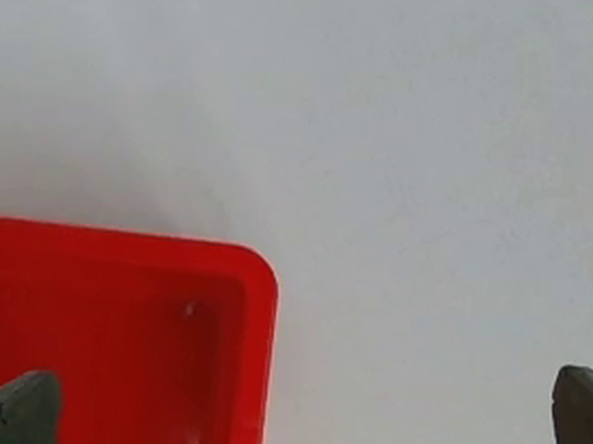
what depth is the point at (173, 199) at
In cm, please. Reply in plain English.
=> The range from the camera to the point at (173, 199) is 42.2 centimetres.
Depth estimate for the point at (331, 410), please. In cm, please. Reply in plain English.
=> Looking through the camera, the point at (331, 410) is about 41.4 centimetres away.
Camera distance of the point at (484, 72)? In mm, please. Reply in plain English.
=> The point at (484, 72) sits 449 millimetres from the camera.
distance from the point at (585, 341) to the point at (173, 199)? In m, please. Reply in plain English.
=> The 3D distance between the point at (585, 341) and the point at (173, 199) comes to 0.226 metres.
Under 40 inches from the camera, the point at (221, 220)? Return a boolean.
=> true
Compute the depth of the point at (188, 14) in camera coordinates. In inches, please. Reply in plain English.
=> The point at (188, 14) has a depth from the camera of 17.2 inches.
